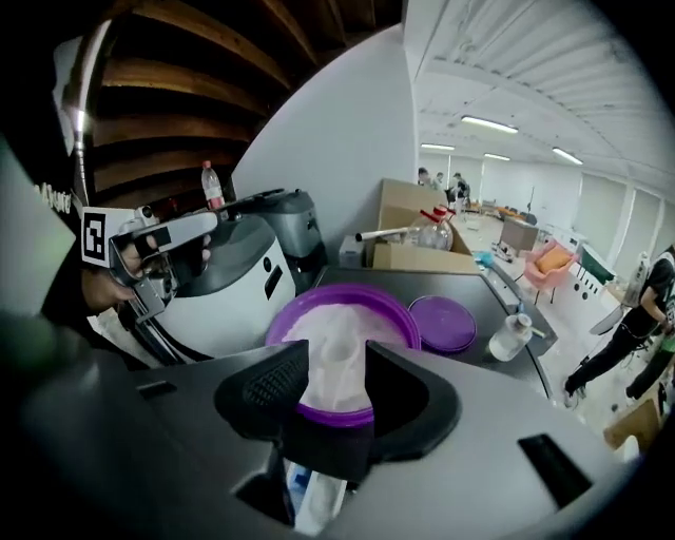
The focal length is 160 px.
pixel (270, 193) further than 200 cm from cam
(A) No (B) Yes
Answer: A
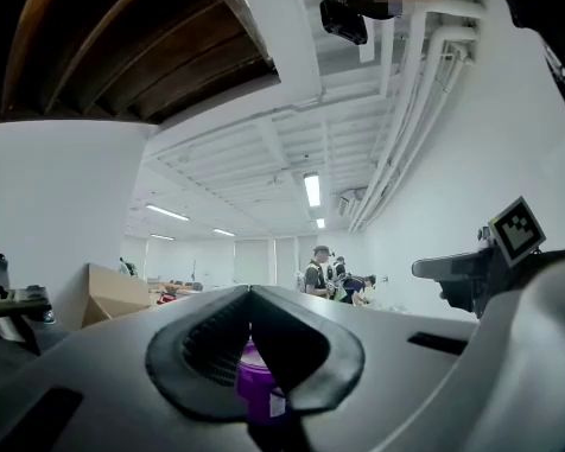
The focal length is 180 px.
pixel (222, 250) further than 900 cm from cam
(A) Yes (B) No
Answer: B
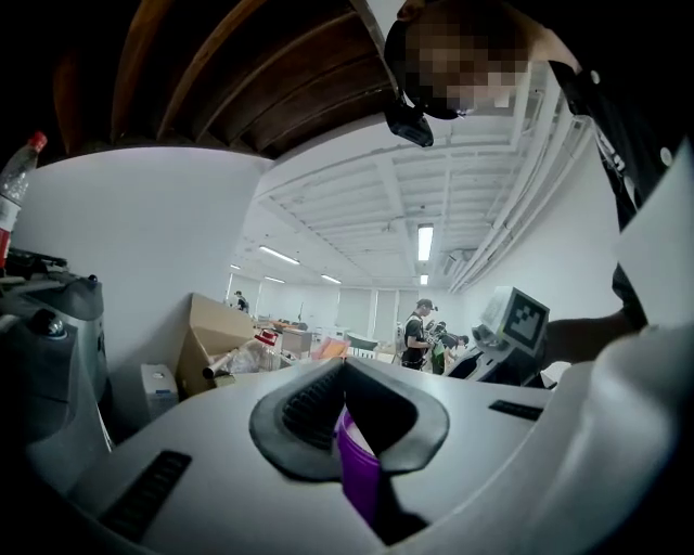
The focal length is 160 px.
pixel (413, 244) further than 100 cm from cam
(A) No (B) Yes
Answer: B
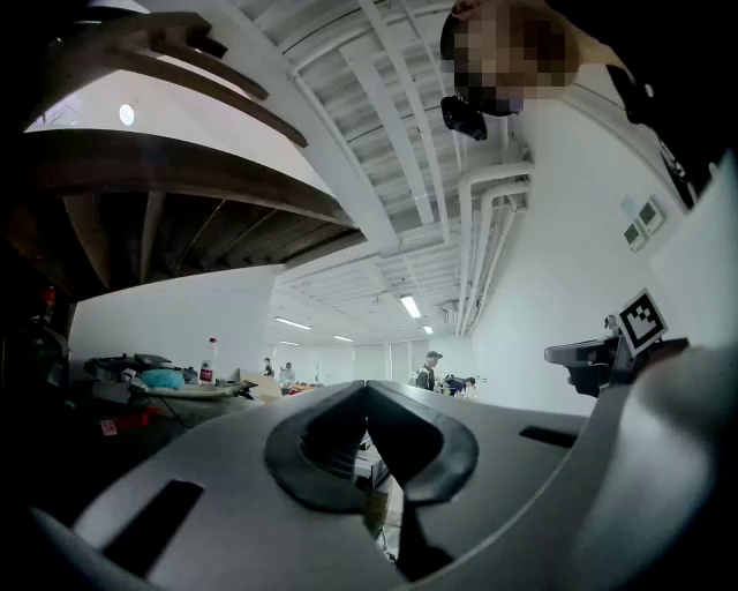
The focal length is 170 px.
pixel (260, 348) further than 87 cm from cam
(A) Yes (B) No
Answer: A
